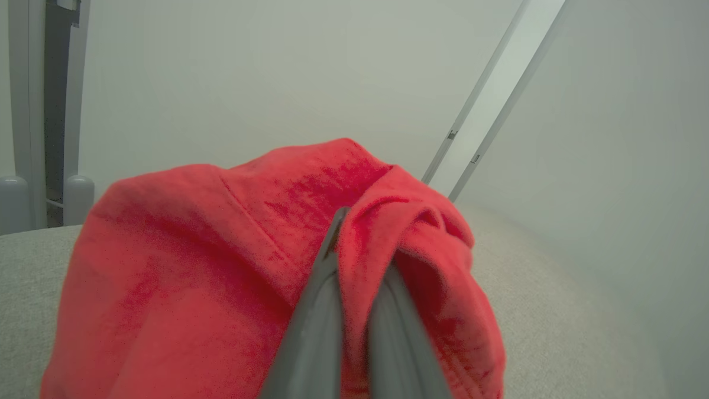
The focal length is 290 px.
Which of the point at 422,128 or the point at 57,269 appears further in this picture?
the point at 422,128

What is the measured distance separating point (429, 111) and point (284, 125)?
52.3 cm

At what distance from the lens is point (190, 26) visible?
1.437 feet

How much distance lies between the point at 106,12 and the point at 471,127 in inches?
42.96

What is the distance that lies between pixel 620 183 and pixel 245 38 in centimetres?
100.6

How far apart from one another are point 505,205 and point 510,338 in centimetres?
82.3

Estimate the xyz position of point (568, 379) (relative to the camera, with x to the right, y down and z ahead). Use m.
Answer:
(0.233, 0.196, 0.300)

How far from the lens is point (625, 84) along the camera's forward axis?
74.0 cm

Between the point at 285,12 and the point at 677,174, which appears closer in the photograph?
the point at 285,12

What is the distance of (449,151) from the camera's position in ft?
3.902

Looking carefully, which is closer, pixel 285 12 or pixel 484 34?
pixel 285 12

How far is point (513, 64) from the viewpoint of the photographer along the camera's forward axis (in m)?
1.003

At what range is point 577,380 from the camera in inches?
12.01

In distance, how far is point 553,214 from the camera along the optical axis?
91.5 centimetres

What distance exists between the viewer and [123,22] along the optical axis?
387mm

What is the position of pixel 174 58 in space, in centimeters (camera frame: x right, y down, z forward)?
(-28.4, -22.2, 44.9)

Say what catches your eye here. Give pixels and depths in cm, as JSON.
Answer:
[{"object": "seat", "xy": [543, 297], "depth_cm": 44.4}]

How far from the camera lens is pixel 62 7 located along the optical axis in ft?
1.115
